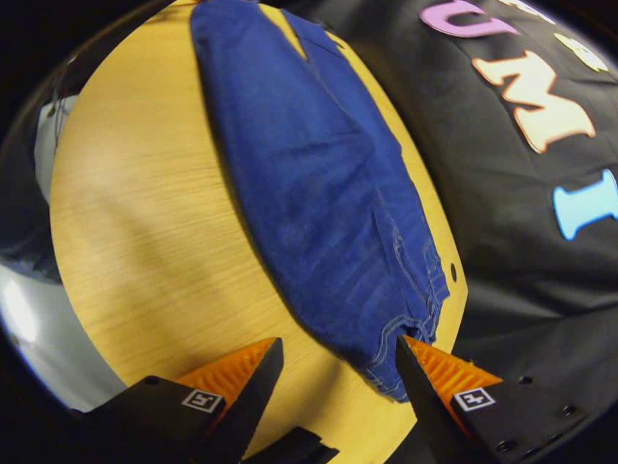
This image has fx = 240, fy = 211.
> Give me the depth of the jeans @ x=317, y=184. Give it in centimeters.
21.7 centimeters.
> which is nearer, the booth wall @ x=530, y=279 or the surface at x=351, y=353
The surface at x=351, y=353.
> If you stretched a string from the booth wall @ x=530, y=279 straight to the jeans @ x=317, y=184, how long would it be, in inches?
32.0 inches.
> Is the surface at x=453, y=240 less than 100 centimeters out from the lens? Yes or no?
Yes.
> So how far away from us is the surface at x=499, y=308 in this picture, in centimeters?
60.3 centimeters.
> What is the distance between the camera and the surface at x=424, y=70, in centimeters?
49.9 centimeters.
